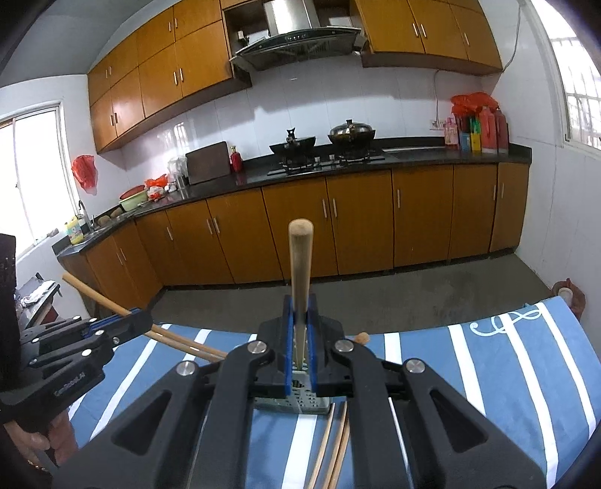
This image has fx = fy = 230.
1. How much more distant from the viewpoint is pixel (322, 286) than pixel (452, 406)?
1.52 m
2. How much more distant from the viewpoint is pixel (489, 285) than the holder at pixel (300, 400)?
0.87 m
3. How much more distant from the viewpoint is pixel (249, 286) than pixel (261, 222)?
0.30 m
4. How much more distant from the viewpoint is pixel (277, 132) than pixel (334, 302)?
0.27 m
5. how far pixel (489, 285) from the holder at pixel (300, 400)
1.53 m
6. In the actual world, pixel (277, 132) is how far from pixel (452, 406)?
1.88 m
